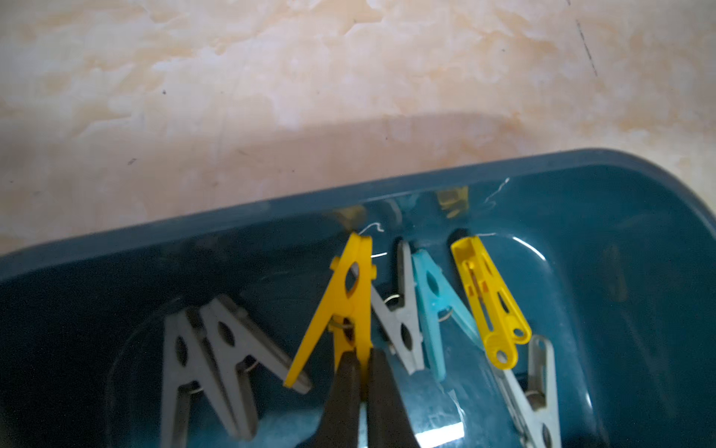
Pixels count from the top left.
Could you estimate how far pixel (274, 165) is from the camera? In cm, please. 13.6 centimetres from the camera.
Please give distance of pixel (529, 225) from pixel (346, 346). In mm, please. Best guess: 114 millimetres.
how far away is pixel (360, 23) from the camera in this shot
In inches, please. Looks like 6.2 inches.
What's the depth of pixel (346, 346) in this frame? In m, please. Approximately 0.101 metres.
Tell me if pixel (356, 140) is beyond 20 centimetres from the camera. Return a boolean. False
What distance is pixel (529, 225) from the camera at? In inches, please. Looks like 5.4 inches.
